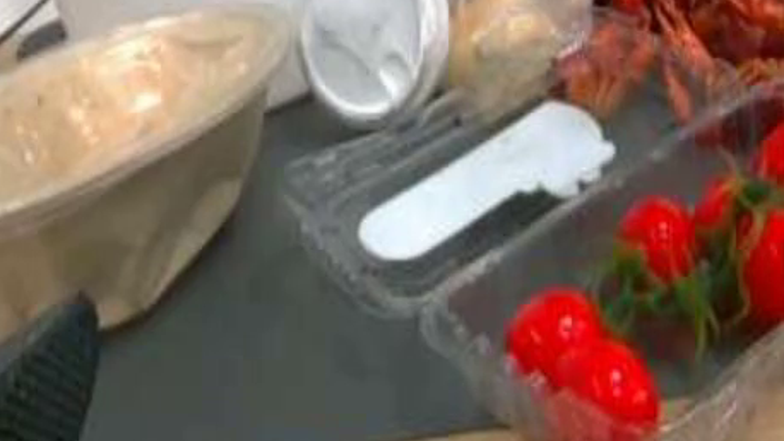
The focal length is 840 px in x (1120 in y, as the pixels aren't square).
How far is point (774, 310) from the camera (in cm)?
25.1
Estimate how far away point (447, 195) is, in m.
0.338
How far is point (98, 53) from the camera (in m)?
0.415
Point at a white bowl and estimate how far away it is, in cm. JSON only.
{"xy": [136, 197], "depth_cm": 29.8}
